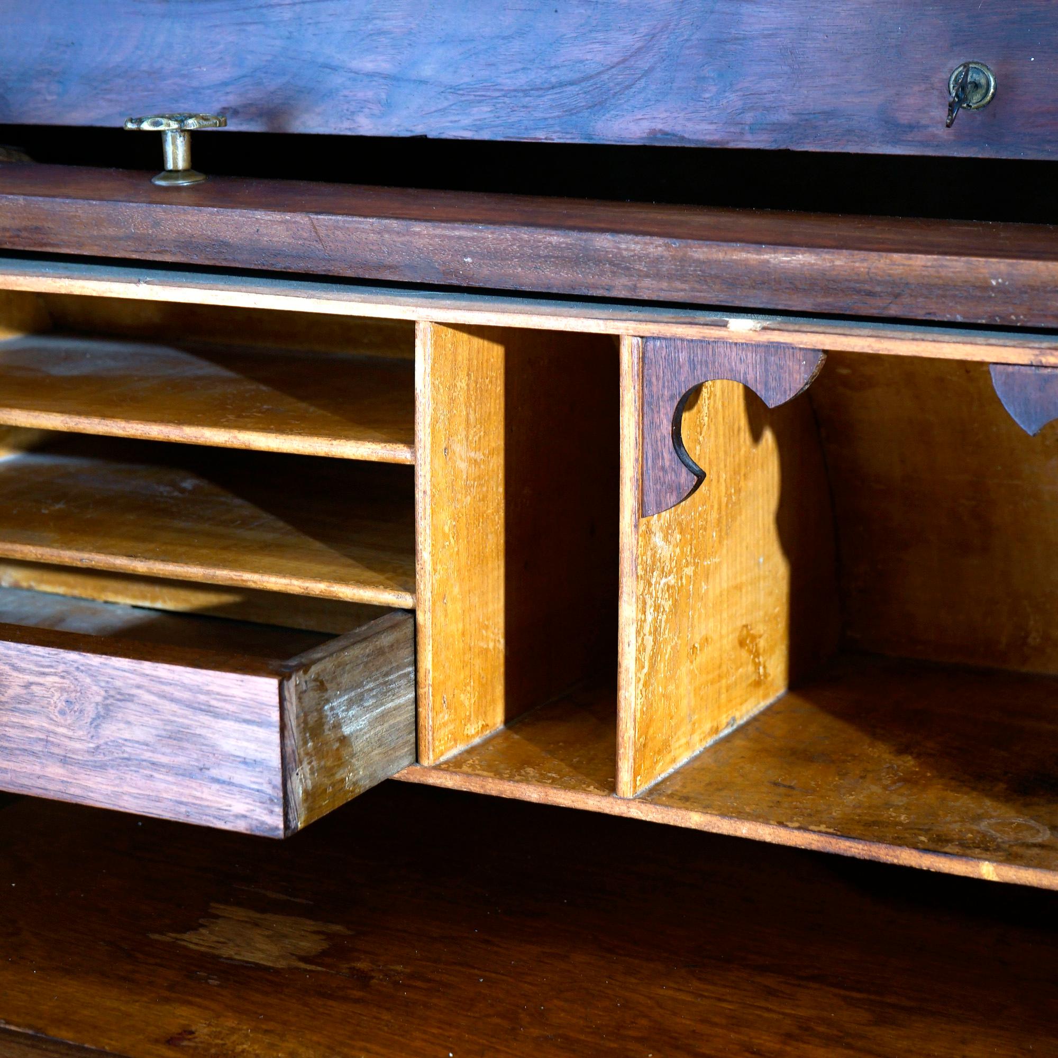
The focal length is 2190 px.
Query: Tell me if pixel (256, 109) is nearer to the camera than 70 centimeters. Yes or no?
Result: No.
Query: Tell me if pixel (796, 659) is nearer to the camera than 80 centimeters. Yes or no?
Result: No.
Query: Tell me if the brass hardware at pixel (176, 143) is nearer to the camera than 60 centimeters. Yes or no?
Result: No.
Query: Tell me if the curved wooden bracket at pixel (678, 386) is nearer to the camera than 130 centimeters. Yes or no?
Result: Yes.
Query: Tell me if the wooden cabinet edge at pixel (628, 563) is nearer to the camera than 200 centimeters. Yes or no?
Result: Yes.
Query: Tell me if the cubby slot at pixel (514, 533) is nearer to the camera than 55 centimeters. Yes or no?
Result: No.
